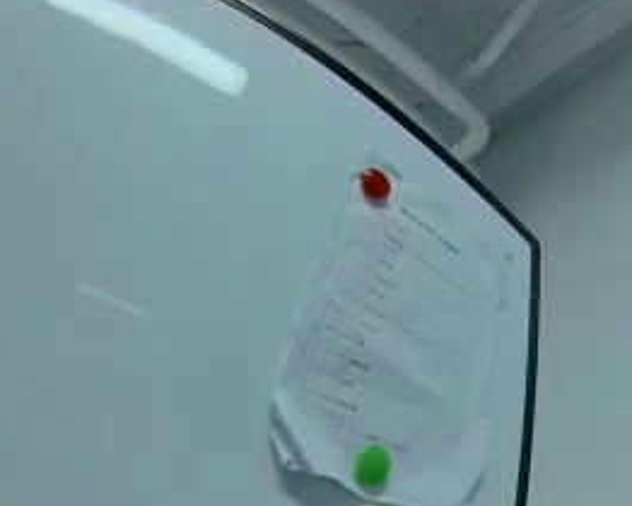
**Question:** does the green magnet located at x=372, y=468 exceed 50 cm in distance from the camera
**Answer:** No.

